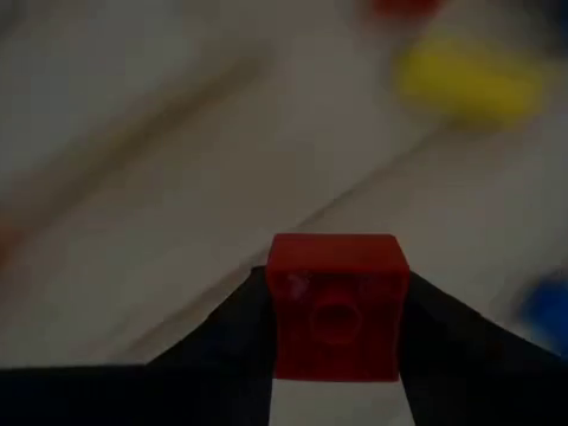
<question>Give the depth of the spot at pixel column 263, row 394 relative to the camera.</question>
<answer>3.0 in</answer>
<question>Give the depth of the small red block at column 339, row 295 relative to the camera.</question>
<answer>3.3 in</answer>
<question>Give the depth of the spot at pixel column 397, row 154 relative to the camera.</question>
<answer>8.1 in</answer>
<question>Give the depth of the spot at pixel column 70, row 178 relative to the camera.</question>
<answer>7.0 in</answer>
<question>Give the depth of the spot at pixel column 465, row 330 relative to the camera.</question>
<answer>2.6 in</answer>
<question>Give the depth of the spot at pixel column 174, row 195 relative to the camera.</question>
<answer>7.4 in</answer>
